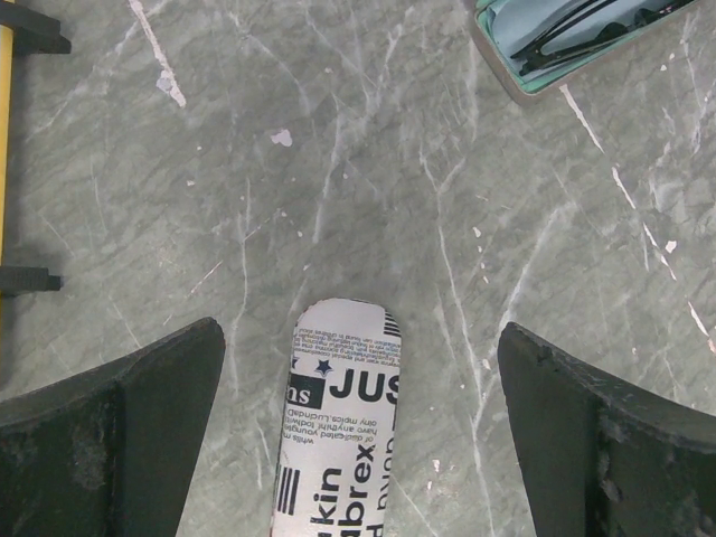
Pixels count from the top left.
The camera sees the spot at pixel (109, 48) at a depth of 0.31 m.
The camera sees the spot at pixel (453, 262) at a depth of 0.30 m.
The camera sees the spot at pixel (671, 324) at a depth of 0.30 m.
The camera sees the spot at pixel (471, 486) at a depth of 0.29 m.
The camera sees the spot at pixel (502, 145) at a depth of 0.31 m.
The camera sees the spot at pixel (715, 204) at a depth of 0.31 m.
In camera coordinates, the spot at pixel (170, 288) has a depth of 0.30 m.
